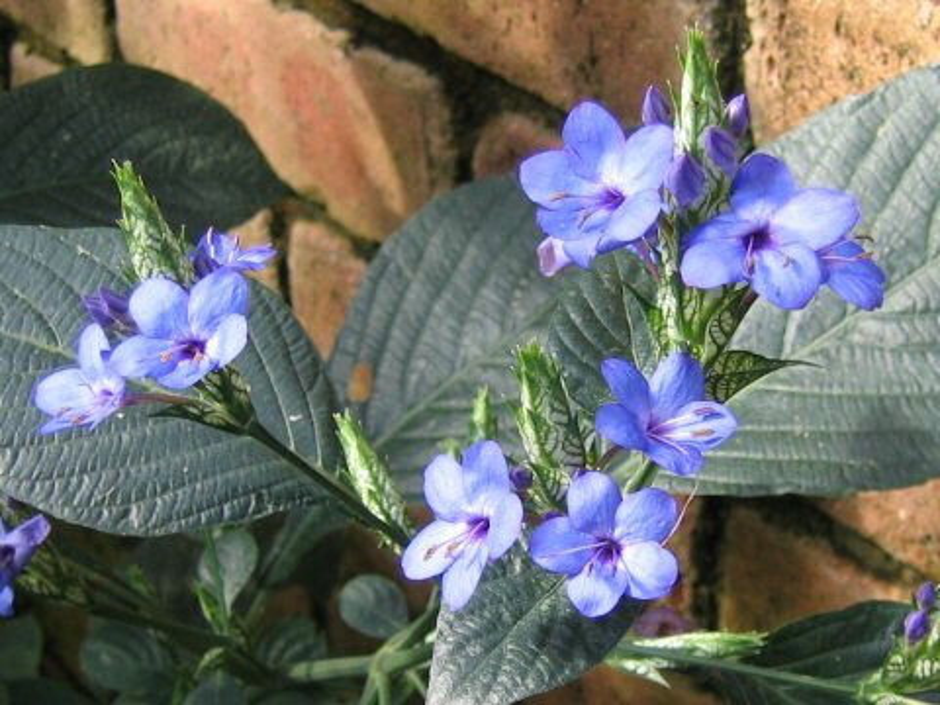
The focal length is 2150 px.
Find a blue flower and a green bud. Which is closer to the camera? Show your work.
Blue flower: pixel (770, 235), depth ~ 34.1 cm
Green bud: pixel (371, 476), depth ~ 40.0 cm
Compare the depths: 34.1 < 40.0
Closer: blue flower
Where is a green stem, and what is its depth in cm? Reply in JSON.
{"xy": [737, 668], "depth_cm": 41.2}
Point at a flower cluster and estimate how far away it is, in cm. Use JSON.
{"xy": [153, 337], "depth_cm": 36.2}
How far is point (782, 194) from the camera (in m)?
0.343
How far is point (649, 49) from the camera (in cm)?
47.8
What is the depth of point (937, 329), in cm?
41.8
